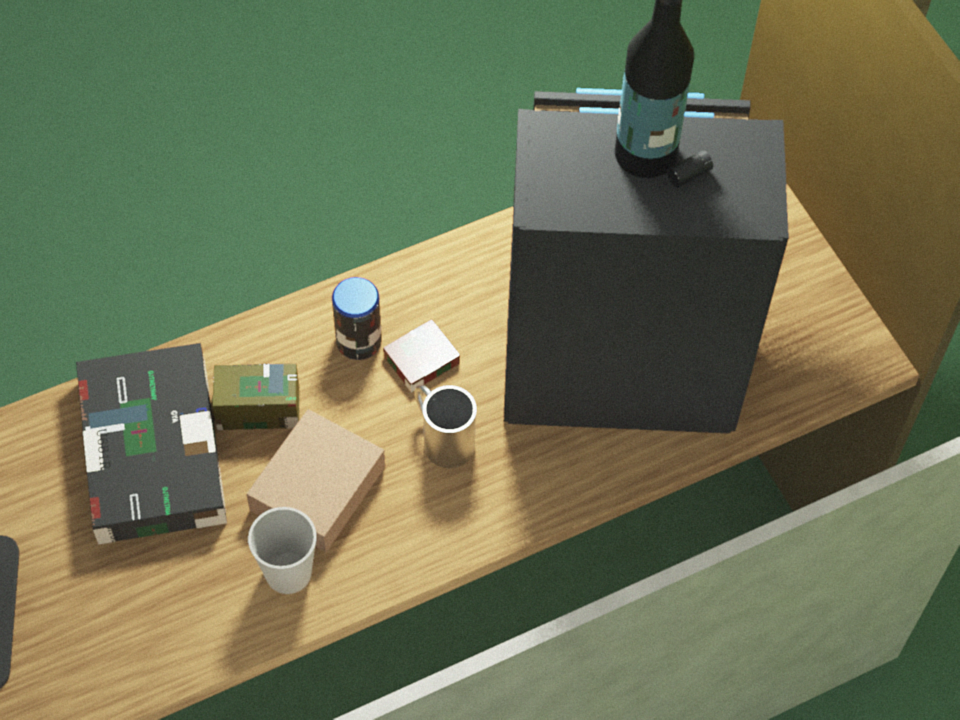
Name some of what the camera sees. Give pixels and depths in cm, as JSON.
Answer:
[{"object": "mug", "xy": [447, 425], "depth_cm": 264.8}, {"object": "can", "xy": [357, 318], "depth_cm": 260.3}]

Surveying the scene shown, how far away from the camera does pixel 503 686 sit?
241.4cm

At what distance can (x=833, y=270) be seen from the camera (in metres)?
2.794

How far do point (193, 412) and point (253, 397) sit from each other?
85 mm

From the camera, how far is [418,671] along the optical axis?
3204 millimetres

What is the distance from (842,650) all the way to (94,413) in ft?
4.092

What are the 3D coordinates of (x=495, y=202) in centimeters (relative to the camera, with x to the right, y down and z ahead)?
(3.0, -30.6, 369.4)

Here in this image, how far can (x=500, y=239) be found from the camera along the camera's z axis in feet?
9.228

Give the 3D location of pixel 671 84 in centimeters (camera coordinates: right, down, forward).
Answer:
(21.4, -30.8, 213.1)

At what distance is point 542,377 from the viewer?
2540mm

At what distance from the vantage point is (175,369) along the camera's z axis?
103.54 inches

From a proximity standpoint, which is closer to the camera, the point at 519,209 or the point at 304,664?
the point at 519,209

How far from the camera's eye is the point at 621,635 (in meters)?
2.463

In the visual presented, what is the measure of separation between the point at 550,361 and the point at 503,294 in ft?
0.934

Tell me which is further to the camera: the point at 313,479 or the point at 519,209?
the point at 313,479

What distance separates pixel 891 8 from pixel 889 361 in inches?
21.87

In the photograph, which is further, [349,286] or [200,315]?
[200,315]

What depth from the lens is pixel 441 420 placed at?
2637 mm
